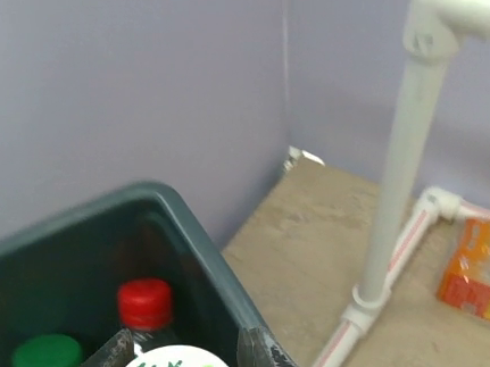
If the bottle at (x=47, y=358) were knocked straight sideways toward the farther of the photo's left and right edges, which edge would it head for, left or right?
right
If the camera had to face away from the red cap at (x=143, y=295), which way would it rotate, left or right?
right
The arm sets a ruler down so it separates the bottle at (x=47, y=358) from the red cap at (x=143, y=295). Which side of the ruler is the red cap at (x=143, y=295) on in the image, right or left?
right
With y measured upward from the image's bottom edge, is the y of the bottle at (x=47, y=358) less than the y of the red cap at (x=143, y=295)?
yes
